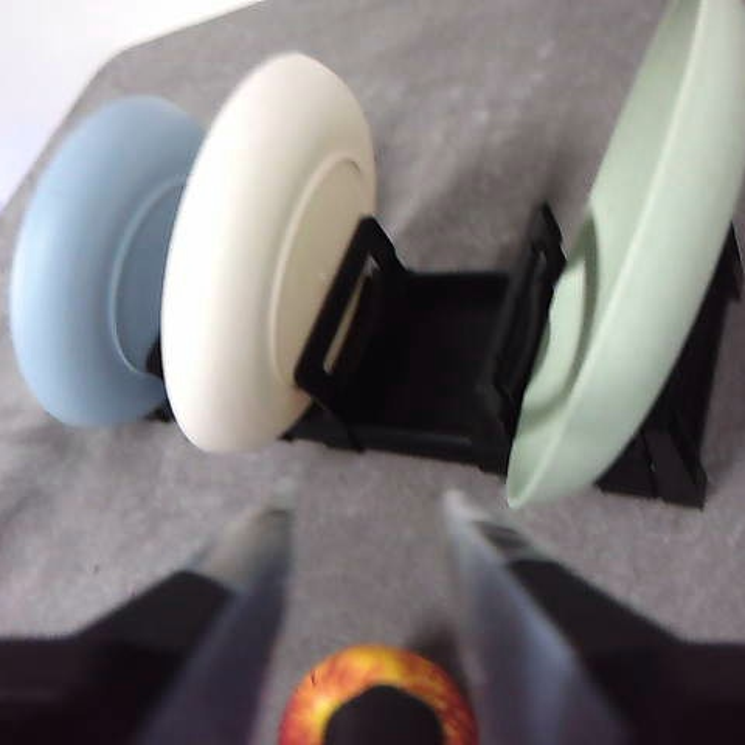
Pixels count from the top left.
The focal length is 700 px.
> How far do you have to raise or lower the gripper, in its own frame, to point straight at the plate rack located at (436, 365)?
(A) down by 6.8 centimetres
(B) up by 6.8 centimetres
(A)
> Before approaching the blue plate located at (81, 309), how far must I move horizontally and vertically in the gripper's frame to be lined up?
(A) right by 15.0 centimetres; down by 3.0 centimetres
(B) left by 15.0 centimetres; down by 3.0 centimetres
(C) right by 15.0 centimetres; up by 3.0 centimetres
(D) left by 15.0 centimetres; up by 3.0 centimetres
(B)
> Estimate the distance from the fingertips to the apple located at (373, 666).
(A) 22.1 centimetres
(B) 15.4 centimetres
(B)
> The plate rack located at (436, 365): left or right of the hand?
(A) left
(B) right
(B)
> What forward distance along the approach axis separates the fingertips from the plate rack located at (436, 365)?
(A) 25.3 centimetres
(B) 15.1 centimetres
(A)
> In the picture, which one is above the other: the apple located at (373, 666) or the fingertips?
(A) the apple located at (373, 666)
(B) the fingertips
(B)
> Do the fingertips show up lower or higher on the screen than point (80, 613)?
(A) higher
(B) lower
(A)
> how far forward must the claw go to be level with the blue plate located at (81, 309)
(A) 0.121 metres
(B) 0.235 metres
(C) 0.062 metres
(B)
